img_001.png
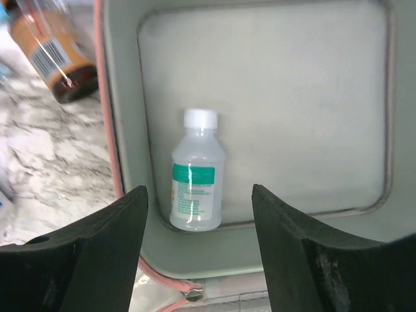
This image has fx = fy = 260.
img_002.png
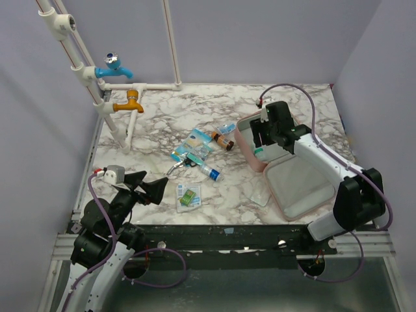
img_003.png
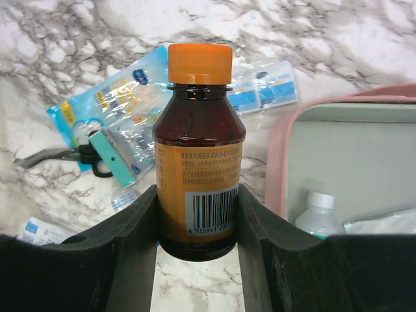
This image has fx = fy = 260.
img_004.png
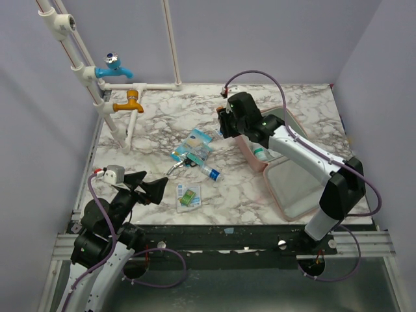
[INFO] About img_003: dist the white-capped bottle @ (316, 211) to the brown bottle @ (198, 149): 0.233 m
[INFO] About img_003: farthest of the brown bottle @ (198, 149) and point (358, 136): point (358, 136)
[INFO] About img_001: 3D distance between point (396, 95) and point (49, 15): 0.305 m
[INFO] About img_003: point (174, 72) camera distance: 0.105 m
